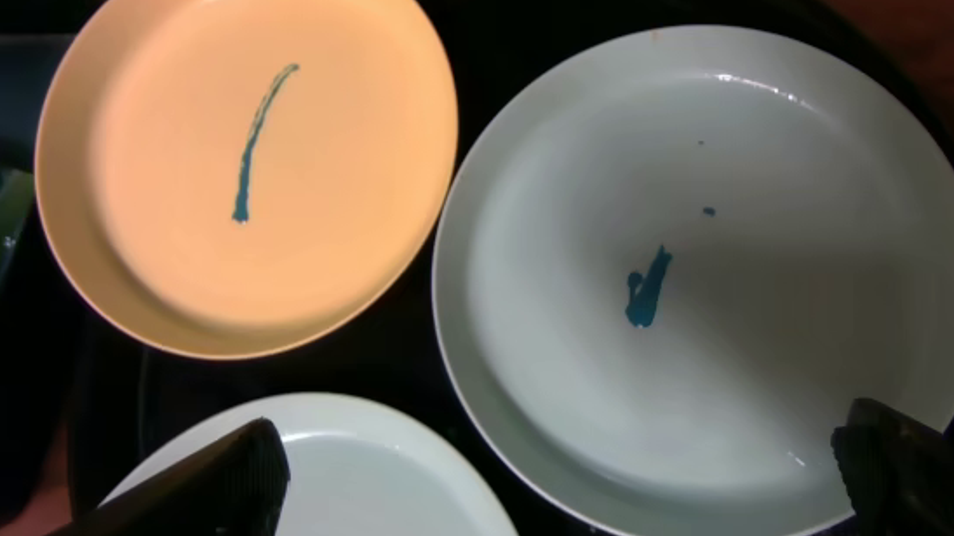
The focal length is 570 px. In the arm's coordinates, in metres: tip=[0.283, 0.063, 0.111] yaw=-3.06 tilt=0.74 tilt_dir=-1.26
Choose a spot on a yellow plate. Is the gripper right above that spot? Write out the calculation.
Yellow plate: pixel (248, 138)
Going straight down, the gripper lands at: (611, 435)
Gap right in the picture: about -0.158 m
Gap up in the picture: about 0.126 m
Picture right, in the arm's axes = (cos(yaw), sin(yaw)) = (cos(-3.06), sin(-3.06)) = (-0.997, -0.082)
Picture up, in the arm's axes = (-sin(yaw), cos(yaw)) = (0.082, -0.997)
Move = gap right * picture right + gap up * picture up = -0.158 * (-0.997, -0.082) + 0.126 * (0.082, -0.997) = (0.168, -0.113) m
Goal = tip + move = (0.283, 0.063) + (0.168, -0.113) = (0.451, -0.050) m
Distance to move = sqrt(0.168^2 + (-0.113)^2) = 0.202 m
Lined up (within 0.02 m)? 0.202 >= 0.02, so no
